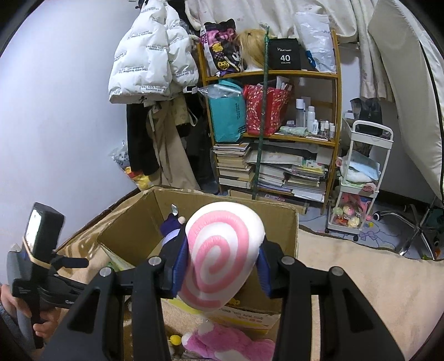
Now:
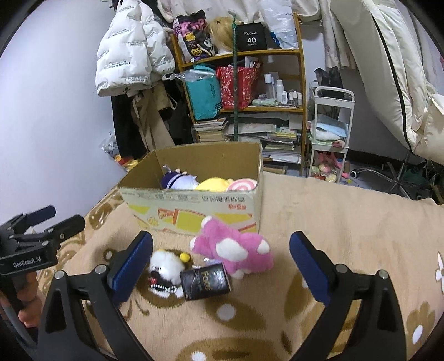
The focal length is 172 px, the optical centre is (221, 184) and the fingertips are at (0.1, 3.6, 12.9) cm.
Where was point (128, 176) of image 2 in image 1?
[113, 226]
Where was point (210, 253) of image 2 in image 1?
[206, 354]
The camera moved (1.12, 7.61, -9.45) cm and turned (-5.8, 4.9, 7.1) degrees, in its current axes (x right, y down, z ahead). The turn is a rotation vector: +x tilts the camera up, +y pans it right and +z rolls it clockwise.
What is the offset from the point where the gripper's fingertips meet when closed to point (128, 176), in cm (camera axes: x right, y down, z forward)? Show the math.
Match in image 1: (113, 226)
Lens distortion: too large to triangulate
Estimated depth ≈ 30.6 cm
Right of the camera ≈ -18.4 cm
Down from the camera ≈ -1.5 cm
Offset = (right, down, depth) - fingertips = (-18.4, -1.5, 30.6) - (0.1, 3.6, 12.9) = (-18.5, -5.1, 17.7) cm
Would closing now pinch that exact spot? no
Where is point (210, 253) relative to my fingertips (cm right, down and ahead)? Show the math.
Match in image 1: (206, 354)
Lens distortion: too large to triangulate
Estimated depth ≈ 22.9 cm
Right of the camera ≈ -1.5 cm
Down from the camera ≈ 9.8 cm
Offset = (right, down, depth) - fingertips = (-1.5, 9.8, 22.9) - (0.1, 3.6, 12.9) = (-1.6, 6.2, 10.0) cm
Would closing now pinch that exact spot? no
